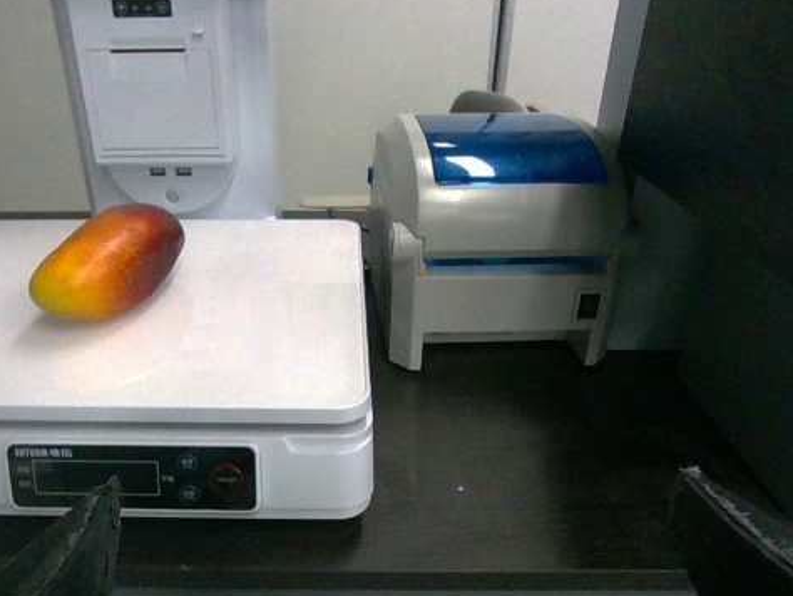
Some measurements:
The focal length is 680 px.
Compared with the jaws, the grey-white printer seen at [497, 236] is off to the right.
Compared with the jaws, the dark red mango seen at [107, 262] is off to the left.
Along where the gripper points, the separation between its tips and the dark red mango seen at [107, 262] is 0.30 m.
